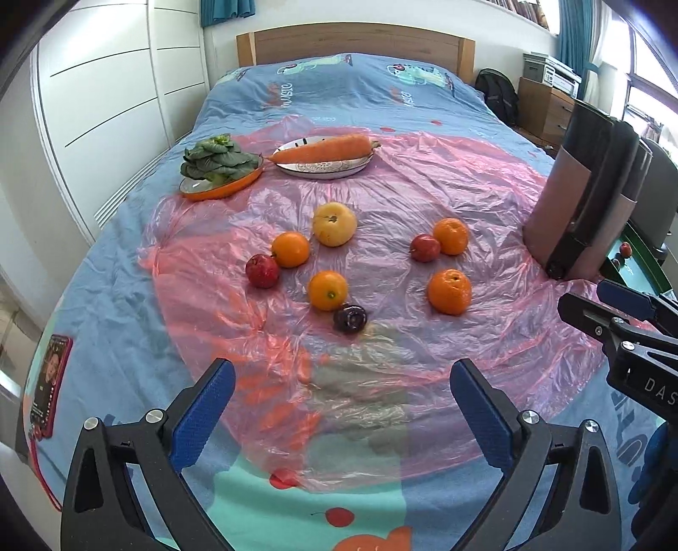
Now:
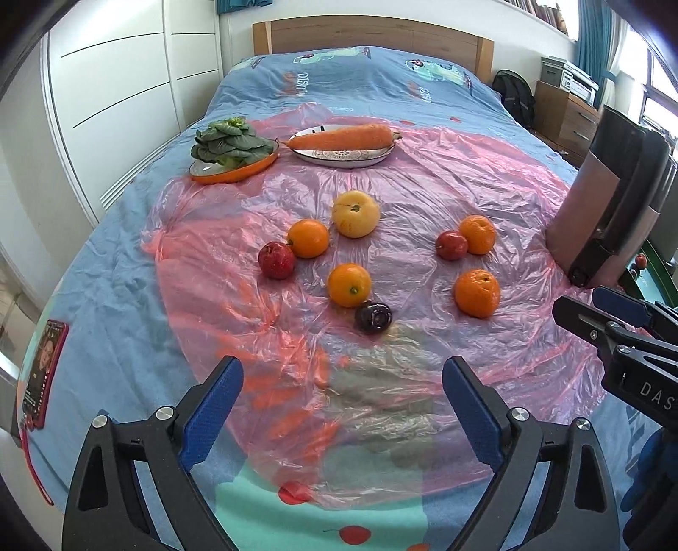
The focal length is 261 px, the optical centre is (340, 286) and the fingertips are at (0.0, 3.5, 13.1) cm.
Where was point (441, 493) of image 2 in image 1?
[418, 478]
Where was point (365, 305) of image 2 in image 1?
[342, 308]
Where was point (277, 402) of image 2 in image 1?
[265, 398]
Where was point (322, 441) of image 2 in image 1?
[305, 430]
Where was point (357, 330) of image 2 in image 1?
[336, 331]
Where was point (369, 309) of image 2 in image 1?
[345, 311]
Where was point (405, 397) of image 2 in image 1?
[379, 389]
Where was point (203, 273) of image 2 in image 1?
[196, 285]
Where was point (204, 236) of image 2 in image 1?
[195, 251]
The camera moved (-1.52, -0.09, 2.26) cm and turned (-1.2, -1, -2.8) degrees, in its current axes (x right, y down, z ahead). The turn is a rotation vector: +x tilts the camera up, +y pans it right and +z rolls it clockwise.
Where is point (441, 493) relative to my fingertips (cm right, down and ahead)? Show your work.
In image 1: (418, 478)
Lens distortion: too large to triangulate
Depth by eye ≈ 12.3 cm
Right of the camera ≈ 6.7 cm
Down from the camera ≈ 13.8 cm
Offset = (right, down, depth) - fingertips = (6.7, 13.8, 12.3) - (0.0, 3.5, 13.1) = (6.7, 10.3, -0.8) cm
Between the fingers? no
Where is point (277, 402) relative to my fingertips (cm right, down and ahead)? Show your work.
In image 1: (265, 398)
Lens distortion: small
Without the rotation = (265, 398) rotated by (1.2, 1, 2.8) degrees = (265, 387)
Disparity in y = 387 - 402 = -15 px
Pixels from centre = 387 - 286 = 101 px
Depth = (focal length * move down - pixels from centre * move ahead) / disparity = (261 * (-0.09) - 101 * 2.26) / (-15) = (-23.49 - 228.26) / (-15) = -251.75 / (-15) = 16.8 cm
Right of the camera ≈ -4.5 cm
Down from the camera ≈ 8.2 cm
Offset = (right, down, depth) - fingertips = (-4.5, 8.2, 16.8) - (0.0, 3.5, 13.1) = (-4.5, 4.7, 3.7) cm
Between the fingers? no
